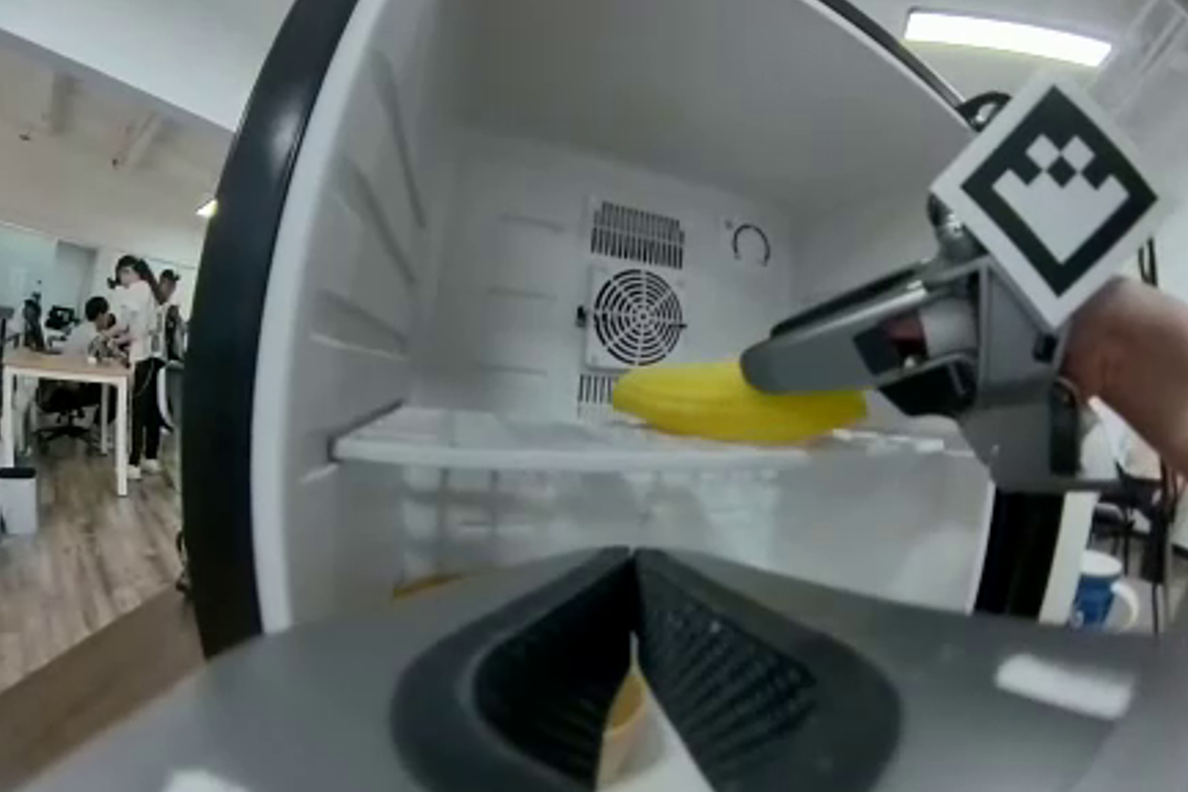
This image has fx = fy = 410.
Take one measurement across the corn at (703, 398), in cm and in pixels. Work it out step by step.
Actual size ≈ 15.5 cm
Opposite edges: (614, 389), (863, 416)
Apparent size = √((863 - 614)² + (416 - 389)²) = 250 px
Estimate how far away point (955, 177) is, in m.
0.118
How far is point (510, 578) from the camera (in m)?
0.090
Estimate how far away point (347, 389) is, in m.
0.135
